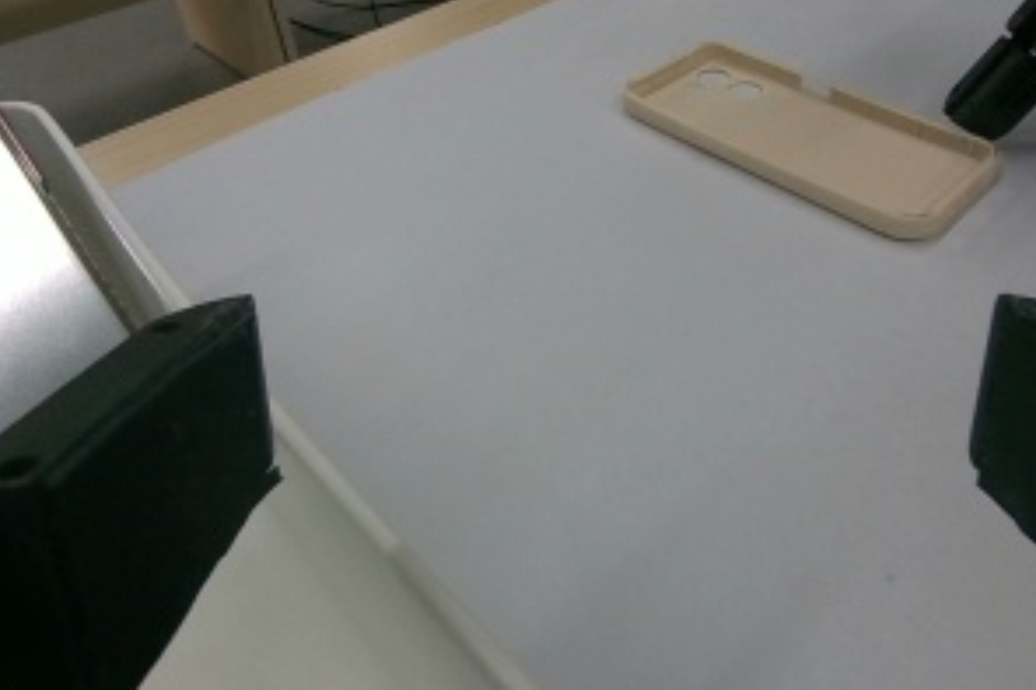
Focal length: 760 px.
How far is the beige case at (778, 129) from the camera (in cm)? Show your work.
Actual size ≈ 17.5 cm
Opposite edges: (637, 77), (972, 202)
Size in the image = sqrt((972 - 637)^2 + (202 - 77)^2) = 358 px
Depth = focal length * actual size / size in the image = 760 * 17.5 / 358 = 37.2 cm
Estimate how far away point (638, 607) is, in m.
0.203
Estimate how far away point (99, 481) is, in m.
0.061
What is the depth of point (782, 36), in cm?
45.3
